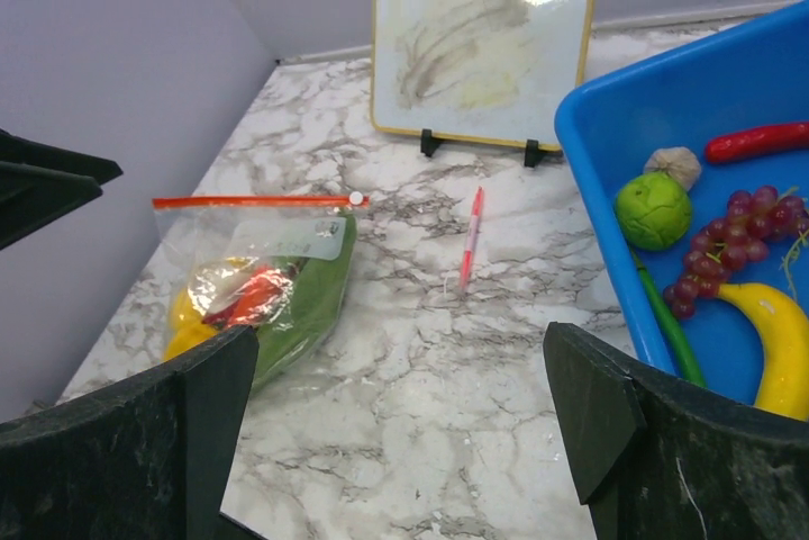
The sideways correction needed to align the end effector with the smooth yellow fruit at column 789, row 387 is 264 millimeters to the right.
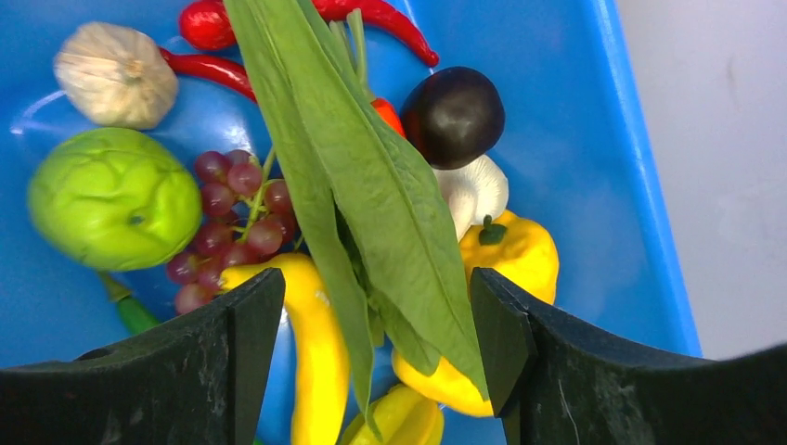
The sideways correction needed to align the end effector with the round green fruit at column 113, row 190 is 108 millimeters to the left.
